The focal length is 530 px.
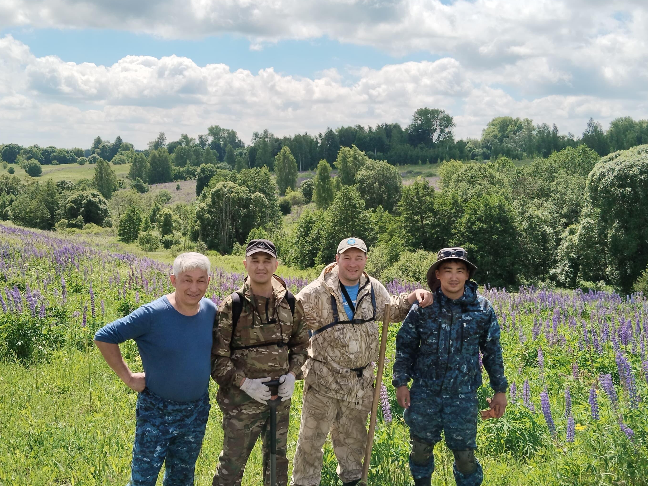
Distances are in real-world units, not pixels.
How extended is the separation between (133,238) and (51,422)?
5121 cm

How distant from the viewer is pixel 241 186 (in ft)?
201

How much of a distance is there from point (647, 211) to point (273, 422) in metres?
37.4

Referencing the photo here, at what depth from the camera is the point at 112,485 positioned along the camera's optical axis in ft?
15.7

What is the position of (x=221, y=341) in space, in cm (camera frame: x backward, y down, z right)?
(-411, 77, -81)

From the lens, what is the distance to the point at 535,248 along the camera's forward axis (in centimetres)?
4283

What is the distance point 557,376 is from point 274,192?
72674 millimetres

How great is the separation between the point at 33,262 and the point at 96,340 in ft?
47.6

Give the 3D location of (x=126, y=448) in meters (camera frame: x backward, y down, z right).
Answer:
(-5.76, 2.28, -2.19)

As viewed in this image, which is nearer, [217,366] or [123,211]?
[217,366]

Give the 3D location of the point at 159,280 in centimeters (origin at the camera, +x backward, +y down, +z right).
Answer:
(-1583, 114, -495)

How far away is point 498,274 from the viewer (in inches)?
1595

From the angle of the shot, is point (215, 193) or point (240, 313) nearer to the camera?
point (240, 313)

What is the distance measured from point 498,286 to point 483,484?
3662cm

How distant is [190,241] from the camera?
58914 millimetres

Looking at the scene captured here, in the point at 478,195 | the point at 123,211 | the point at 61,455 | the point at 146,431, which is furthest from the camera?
the point at 123,211

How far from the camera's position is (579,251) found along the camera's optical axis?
3841 cm

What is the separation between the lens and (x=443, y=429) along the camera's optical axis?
4.53 meters

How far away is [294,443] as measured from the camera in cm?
624

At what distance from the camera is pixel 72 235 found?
5015 centimetres

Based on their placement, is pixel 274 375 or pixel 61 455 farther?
pixel 61 455

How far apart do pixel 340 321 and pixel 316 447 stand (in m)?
1.14

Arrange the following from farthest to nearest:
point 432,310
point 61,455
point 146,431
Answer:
1. point 61,455
2. point 432,310
3. point 146,431
